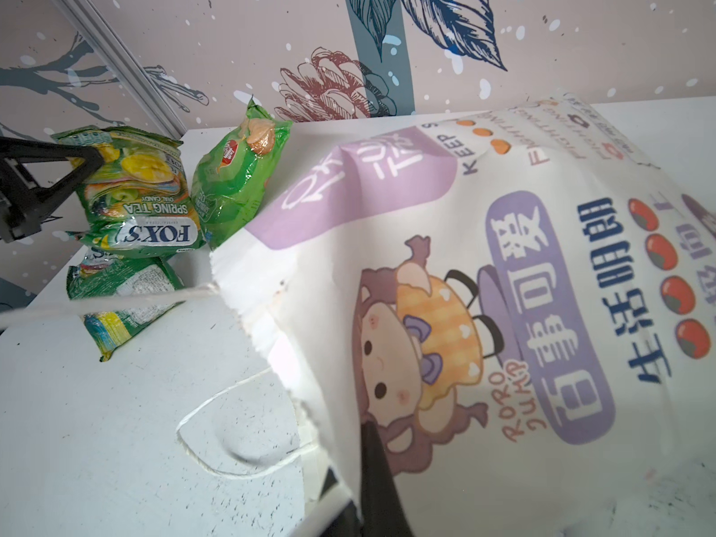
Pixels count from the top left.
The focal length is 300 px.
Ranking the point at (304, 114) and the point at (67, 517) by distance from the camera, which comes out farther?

The point at (304, 114).

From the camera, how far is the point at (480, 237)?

12.3 cm.

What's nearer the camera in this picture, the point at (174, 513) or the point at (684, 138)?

The point at (174, 513).

